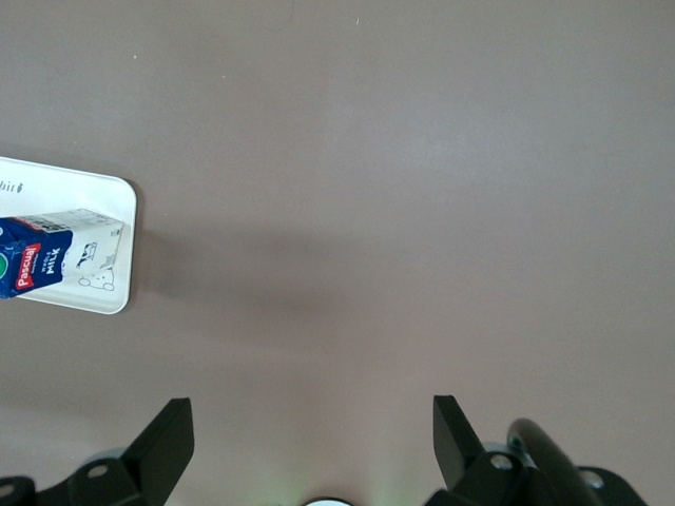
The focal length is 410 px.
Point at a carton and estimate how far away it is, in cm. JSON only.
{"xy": [45, 248], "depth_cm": 49.5}
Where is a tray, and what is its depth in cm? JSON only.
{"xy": [34, 189], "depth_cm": 63.6}
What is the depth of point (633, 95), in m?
0.556
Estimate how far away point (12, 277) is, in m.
0.465
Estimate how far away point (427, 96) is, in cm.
57.6
